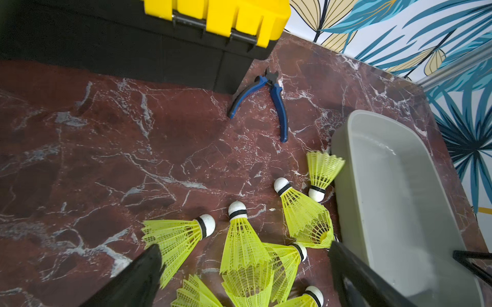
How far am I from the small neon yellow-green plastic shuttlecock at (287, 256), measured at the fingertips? About 16 cm.
